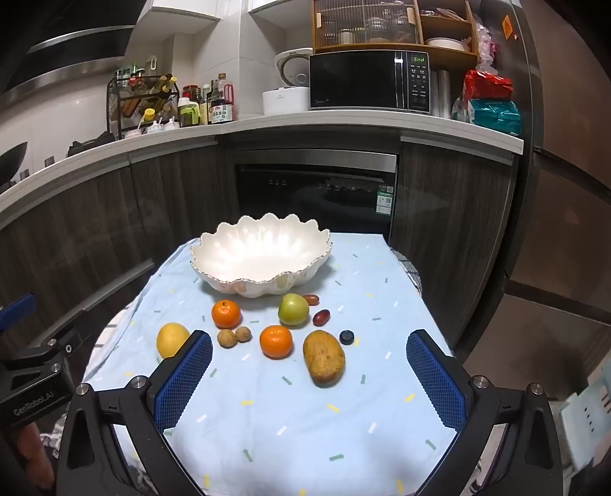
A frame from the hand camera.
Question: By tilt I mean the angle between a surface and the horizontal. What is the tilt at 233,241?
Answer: 49°

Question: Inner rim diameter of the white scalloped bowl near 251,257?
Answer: 0.269 meters

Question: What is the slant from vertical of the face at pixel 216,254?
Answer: 42°

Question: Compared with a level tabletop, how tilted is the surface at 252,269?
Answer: 2°

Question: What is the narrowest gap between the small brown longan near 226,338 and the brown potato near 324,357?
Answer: 0.100 meters

